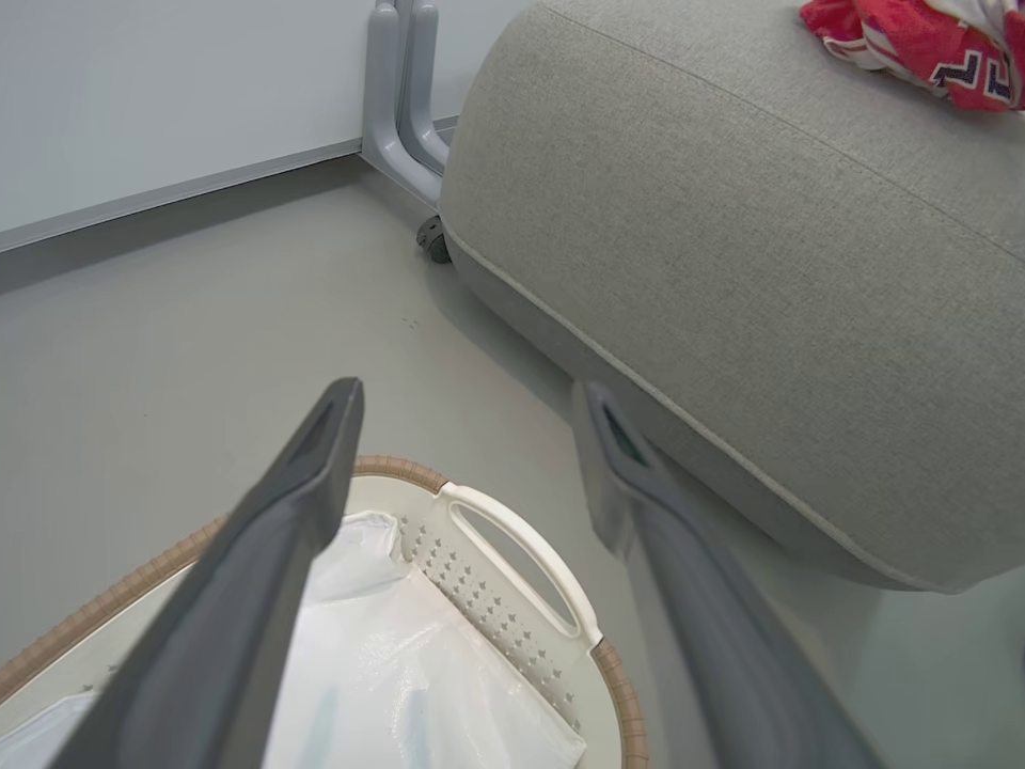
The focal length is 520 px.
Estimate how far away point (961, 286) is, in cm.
28.3
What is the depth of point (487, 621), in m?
0.334
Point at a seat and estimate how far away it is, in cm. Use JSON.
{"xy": [782, 266], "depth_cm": 32.9}
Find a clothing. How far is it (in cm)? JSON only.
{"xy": [900, 44], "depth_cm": 31.0}
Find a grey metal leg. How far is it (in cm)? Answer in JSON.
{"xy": [381, 97], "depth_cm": 65.0}
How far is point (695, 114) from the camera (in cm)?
34.3
